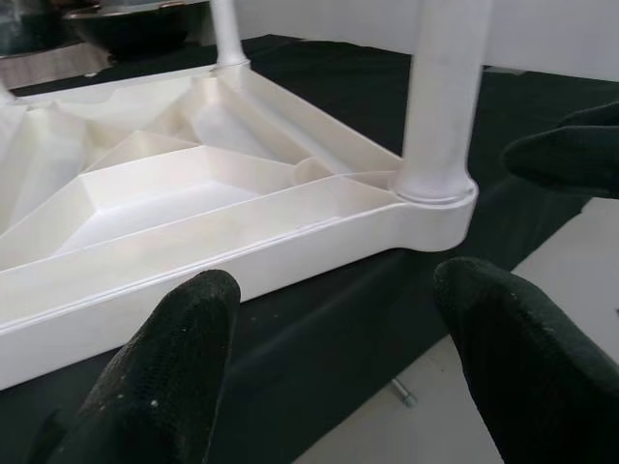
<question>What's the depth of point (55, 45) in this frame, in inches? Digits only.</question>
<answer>42.3</answer>
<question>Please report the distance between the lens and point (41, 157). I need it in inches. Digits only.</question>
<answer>16.0</answer>
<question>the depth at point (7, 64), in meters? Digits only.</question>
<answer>1.015</answer>
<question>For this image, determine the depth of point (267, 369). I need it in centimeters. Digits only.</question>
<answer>20.1</answer>
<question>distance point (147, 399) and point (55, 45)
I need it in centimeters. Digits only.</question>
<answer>134.3</answer>
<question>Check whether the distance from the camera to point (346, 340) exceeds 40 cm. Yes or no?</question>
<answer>no</answer>
